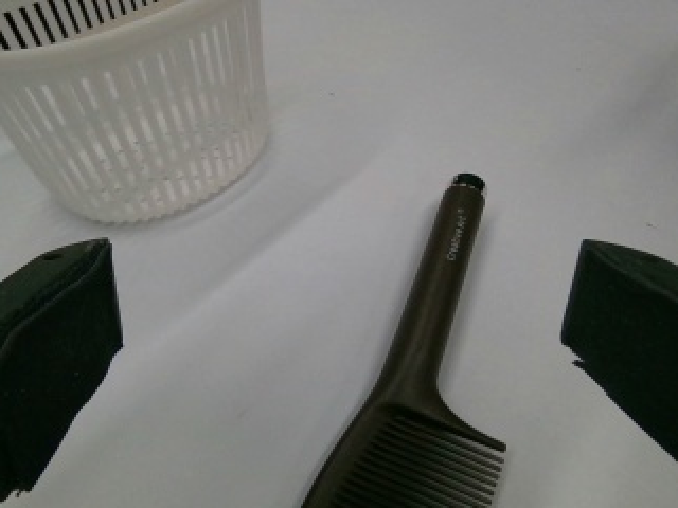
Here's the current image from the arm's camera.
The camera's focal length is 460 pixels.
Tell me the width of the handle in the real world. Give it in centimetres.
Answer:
~1.7 cm
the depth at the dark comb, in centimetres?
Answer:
~14.3 cm
